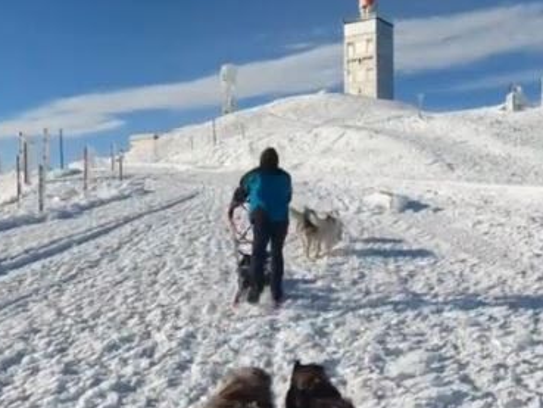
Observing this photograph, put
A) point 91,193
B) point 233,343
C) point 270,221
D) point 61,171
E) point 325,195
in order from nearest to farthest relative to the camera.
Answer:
point 233,343
point 270,221
point 325,195
point 91,193
point 61,171

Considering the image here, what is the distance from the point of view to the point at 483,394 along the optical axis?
4911 mm

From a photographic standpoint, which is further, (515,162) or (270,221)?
(515,162)

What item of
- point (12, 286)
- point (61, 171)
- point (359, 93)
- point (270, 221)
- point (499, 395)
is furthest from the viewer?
point (359, 93)

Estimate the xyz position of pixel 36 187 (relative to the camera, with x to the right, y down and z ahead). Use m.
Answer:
(-10.13, -0.74, 31.78)

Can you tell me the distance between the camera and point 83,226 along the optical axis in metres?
16.8

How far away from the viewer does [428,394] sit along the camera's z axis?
16.2 feet

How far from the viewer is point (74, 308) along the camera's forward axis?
8319 millimetres

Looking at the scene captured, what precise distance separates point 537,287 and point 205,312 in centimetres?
402

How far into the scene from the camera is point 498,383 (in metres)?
5.11

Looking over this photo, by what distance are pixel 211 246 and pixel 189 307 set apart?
462cm

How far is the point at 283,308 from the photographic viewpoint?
26.2 ft

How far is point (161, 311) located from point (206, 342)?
1.46 meters

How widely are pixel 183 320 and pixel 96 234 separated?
26.3 ft

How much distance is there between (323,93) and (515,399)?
60.7 metres

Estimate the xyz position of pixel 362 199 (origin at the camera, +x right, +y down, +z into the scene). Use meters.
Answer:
(2.59, -0.13, 19.70)

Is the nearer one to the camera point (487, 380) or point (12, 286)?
point (487, 380)

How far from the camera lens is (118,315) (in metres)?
7.86

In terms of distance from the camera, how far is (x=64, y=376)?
5.82 metres

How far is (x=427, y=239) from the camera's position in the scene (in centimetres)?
1290

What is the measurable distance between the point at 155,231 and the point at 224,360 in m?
9.38

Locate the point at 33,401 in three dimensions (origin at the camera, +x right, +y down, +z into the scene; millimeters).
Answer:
(-1674, 1394, 5272)
